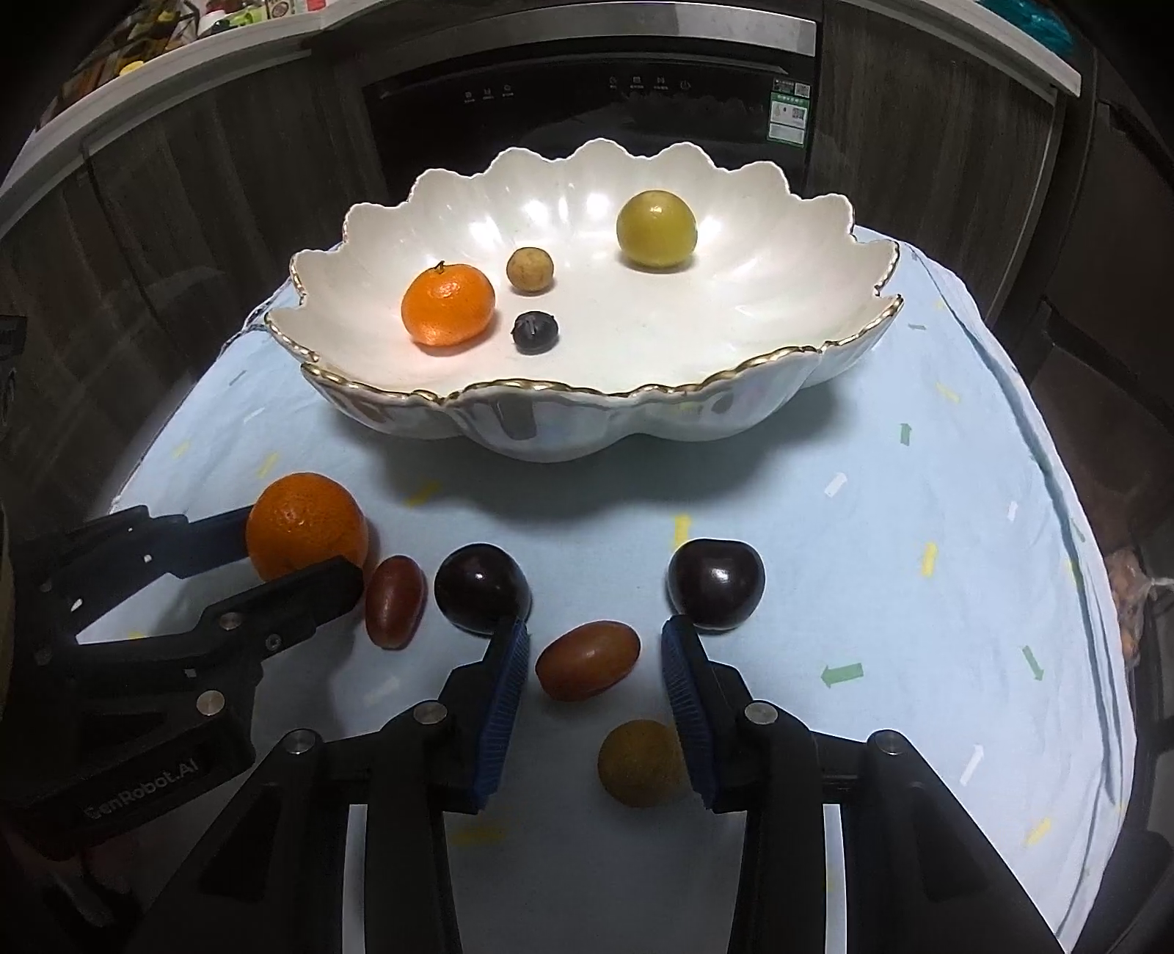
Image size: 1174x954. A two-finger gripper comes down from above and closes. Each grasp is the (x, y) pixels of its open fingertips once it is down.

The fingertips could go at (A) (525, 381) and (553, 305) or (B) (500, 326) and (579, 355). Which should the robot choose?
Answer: A

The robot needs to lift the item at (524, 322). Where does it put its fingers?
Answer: [[512, 377], [557, 307]]

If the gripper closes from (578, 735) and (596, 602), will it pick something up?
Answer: Yes

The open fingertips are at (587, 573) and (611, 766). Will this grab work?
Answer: Yes

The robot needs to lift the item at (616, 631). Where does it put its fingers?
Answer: [[523, 704], [646, 614]]

